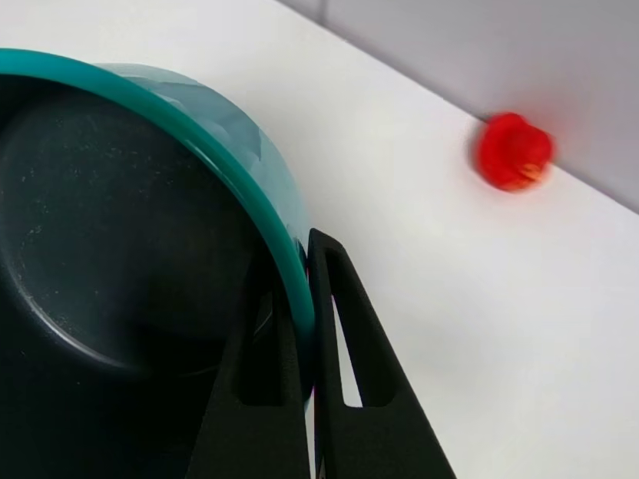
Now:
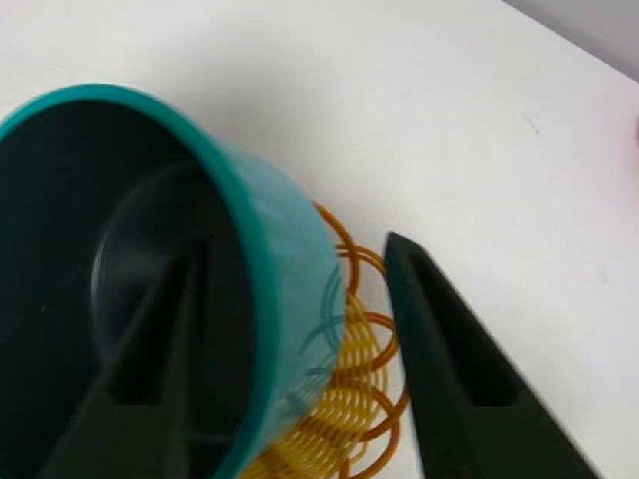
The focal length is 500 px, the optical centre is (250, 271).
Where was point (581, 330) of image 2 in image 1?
[417, 286]
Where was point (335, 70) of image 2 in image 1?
[250, 111]
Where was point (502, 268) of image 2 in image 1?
[364, 246]
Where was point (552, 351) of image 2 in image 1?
[397, 301]
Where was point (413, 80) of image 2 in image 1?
[305, 115]
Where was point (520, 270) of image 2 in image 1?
[376, 247]
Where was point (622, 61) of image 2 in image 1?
[453, 96]
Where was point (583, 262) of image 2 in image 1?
[421, 240]
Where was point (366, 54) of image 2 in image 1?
[272, 98]
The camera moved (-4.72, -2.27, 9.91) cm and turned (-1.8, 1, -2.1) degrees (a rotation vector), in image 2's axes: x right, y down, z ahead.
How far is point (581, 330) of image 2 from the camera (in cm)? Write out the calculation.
In image 1: (417, 286)
Lens distortion: small
Without the rotation = (417, 286) rotated by (1.8, -1, 2.1) degrees = (407, 276)
Disparity in x = 407 - 581 = -174 px
Pixels from centre = 407 - 250 = 157 px
Depth = (focal length · move right - pixels from centre · move ahead) / disparity = (500 · (-4.72) - 157 · 9.91) / (-174) = (-2360 - 1555.87) / (-174) = -3915.87 / (-174) = 22.5 cm
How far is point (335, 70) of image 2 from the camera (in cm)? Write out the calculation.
In image 1: (250, 111)
Lens distortion: small
Without the rotation = (250, 111) rotated by (1.8, -1, 2.1) degrees = (247, 93)
Disparity in x = 247 - 335 = -88 px
Pixels from centre = 247 - 250 = -3 px
Depth = (focal length · move right - pixels from centre · move ahead) / disparity = (500 · (-4.72) - (-3) · 9.91) / (-88) = (-2360 - (-29.73)) / (-88) = -2330.27 / (-88) = 26.5 cm
